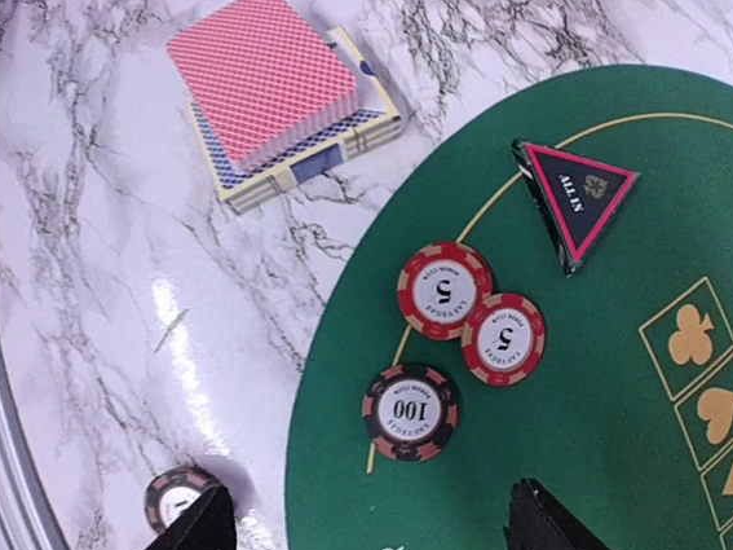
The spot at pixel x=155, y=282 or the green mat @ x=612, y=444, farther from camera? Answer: Farther: the spot at pixel x=155, y=282
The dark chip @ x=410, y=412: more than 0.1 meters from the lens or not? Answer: Yes
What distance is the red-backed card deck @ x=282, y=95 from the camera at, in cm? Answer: The red-backed card deck @ x=282, y=95 sits about 18.1 centimeters away.
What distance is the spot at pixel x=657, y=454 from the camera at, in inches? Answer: Approximately 6.9 inches.
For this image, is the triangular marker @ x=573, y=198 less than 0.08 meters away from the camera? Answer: No
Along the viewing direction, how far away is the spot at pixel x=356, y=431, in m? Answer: Close to 0.187 meters.
